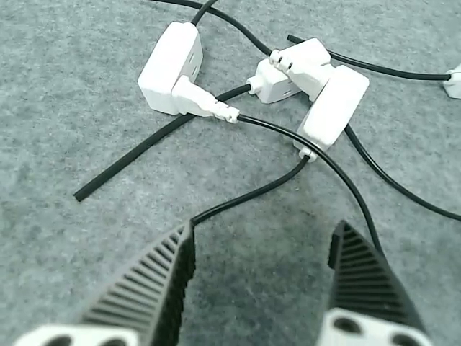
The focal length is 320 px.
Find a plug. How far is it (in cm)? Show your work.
Pixel: (176, 57)
Edges: (152, 108), (193, 24)
Size in pixels = √((193 − 152)² + (108 − 24)²) = 93 px
True size ≈ 5.5 cm
Distance from the camera = focal length × true size / size in pixels = 320 × 5.5 / 93 = 18.9 cm
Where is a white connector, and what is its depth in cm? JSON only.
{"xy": [451, 86], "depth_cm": 25.5}
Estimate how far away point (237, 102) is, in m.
0.223
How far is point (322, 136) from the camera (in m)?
0.176
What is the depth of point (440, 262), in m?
0.189
